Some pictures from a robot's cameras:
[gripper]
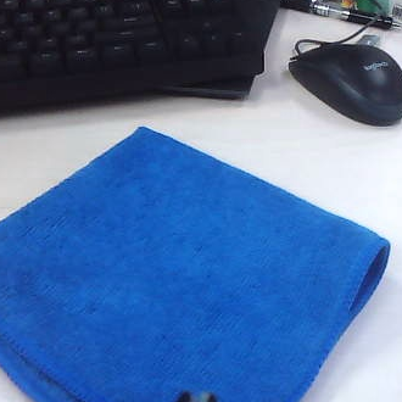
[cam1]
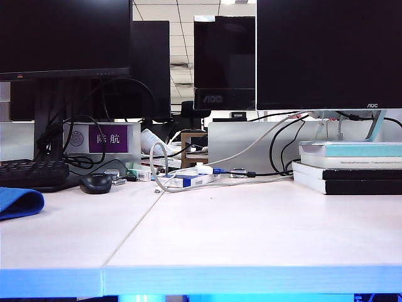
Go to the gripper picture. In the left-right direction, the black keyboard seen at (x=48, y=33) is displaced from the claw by 14.2 centimeters left.
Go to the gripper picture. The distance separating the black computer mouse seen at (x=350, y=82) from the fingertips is 32.8 centimeters.
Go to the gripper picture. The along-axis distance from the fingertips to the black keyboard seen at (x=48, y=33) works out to 33.7 centimeters.
